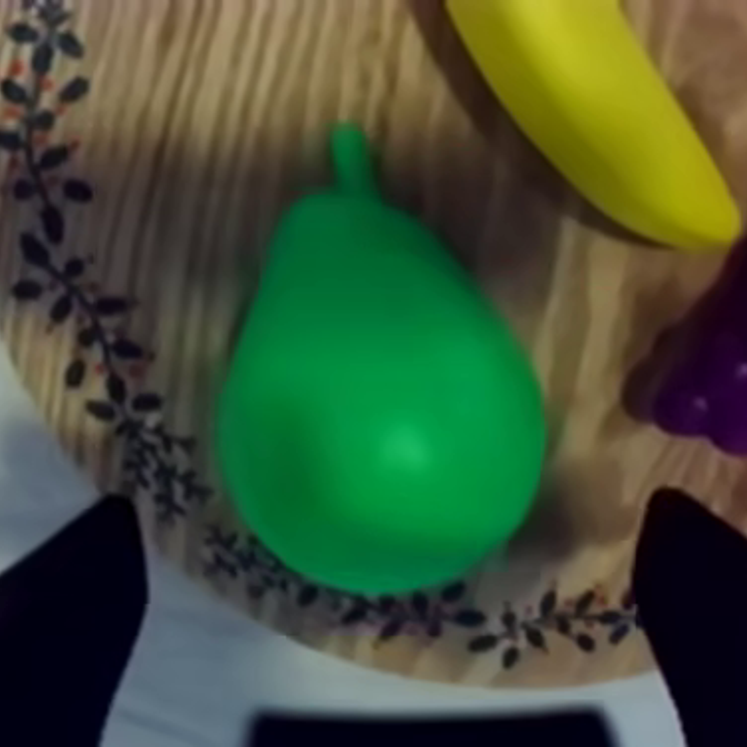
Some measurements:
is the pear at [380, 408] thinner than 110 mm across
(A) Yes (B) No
A
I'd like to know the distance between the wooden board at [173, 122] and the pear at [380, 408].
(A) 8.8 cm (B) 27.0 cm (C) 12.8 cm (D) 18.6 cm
A
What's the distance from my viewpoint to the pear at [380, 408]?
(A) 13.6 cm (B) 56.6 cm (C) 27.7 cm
A
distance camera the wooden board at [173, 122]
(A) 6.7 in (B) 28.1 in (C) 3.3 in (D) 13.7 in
A
